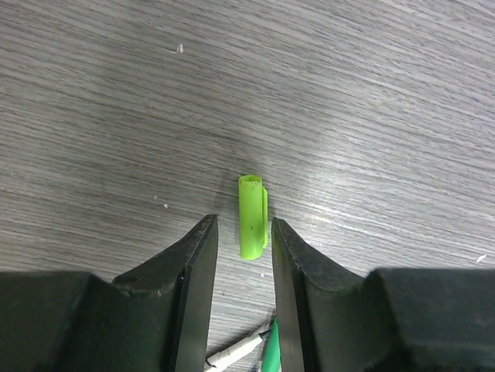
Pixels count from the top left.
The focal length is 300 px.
- I'd like the distance from the camera to the small bright green plastic cap located at [253, 195]. (Unit: cm) Roughly is fine. Answer in JSON.
- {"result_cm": 14}
